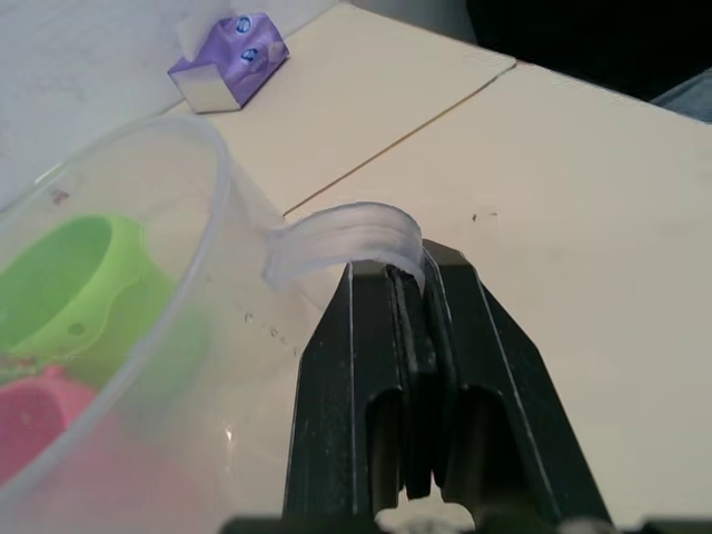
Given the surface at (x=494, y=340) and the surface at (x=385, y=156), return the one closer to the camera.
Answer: The surface at (x=494, y=340), it seems.
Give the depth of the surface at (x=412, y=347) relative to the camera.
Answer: Estimated at 6.4 cm.
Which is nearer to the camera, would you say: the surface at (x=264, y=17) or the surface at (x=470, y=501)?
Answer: That's the surface at (x=470, y=501).
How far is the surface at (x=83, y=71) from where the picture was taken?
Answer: That's 55.0 cm.
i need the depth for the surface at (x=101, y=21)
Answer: Roughly 53.0 cm from the viewpoint.
